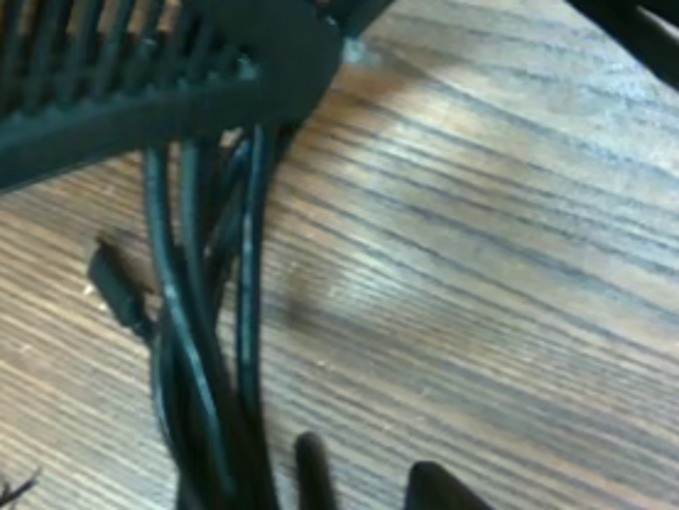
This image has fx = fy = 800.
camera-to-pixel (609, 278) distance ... 8.3 inches
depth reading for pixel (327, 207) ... 8.6 inches
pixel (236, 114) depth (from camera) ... 4.9 inches
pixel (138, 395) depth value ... 9.0 inches
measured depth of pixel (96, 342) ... 9.0 inches
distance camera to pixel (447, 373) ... 8.5 inches
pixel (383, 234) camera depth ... 8.5 inches
